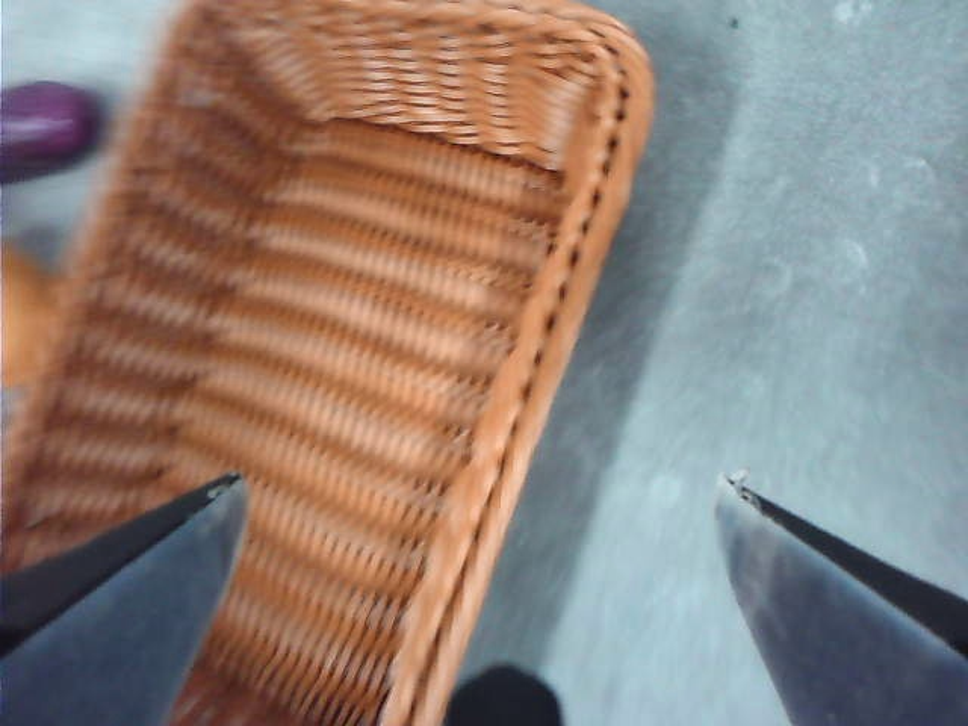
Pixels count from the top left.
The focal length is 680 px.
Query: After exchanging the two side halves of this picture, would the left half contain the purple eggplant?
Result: no
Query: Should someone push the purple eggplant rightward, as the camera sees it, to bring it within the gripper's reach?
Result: yes
